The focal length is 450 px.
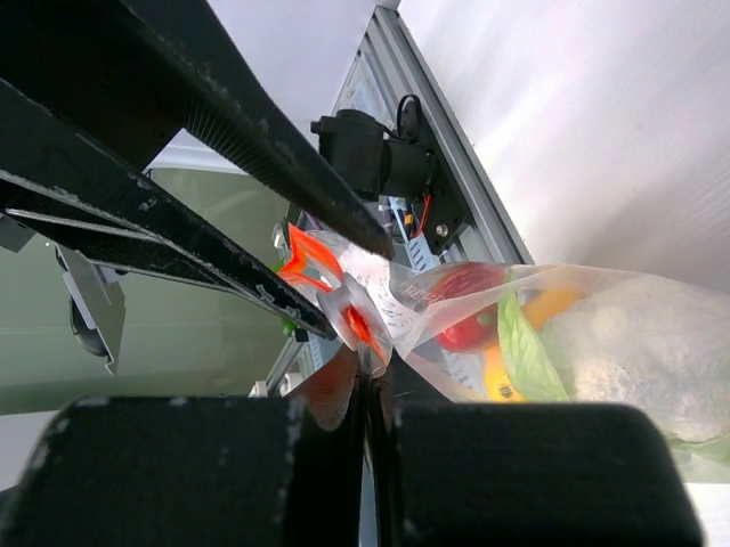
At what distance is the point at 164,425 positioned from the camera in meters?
0.033

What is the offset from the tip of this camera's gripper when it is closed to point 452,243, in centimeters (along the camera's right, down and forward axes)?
(8.6, -5.1, 31.5)

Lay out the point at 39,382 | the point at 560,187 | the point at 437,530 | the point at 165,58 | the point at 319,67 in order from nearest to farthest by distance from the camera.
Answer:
1. the point at 437,530
2. the point at 165,58
3. the point at 560,187
4. the point at 319,67
5. the point at 39,382

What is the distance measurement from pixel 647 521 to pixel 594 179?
1.138 ft

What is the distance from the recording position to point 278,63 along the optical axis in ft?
2.046

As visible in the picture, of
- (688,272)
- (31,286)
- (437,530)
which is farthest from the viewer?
(31,286)

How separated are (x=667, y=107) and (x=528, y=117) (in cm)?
12.2

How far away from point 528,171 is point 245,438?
15.73 inches

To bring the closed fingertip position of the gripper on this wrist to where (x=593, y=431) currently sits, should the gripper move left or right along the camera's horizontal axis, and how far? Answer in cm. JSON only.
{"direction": "right", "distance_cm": 1.8}

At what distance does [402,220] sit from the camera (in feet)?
1.777

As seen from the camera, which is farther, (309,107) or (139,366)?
(139,366)

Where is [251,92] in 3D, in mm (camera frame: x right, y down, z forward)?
(-25, -39, 94)

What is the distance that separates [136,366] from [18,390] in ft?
1.108

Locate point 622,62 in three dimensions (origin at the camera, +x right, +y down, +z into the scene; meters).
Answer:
(0.178, -0.152, 0.312)

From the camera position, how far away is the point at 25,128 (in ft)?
0.262

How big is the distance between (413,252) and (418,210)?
0.160ft

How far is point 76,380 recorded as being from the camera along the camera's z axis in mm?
1483

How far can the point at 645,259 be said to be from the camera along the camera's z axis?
0.964ft

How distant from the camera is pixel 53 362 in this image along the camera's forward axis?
4.546ft

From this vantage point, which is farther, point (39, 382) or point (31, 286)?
point (39, 382)

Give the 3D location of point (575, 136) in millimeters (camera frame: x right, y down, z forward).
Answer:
(160, -110, 346)

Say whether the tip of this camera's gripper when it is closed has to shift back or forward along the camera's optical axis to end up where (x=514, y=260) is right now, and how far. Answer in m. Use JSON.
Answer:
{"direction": "forward", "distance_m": 0.245}

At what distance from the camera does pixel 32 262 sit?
1.144m

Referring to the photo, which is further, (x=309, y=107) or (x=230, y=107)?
(x=309, y=107)

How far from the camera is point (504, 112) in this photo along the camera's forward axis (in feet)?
1.364

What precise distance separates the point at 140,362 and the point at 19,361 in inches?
13.29

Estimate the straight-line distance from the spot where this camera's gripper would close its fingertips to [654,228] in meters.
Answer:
0.239
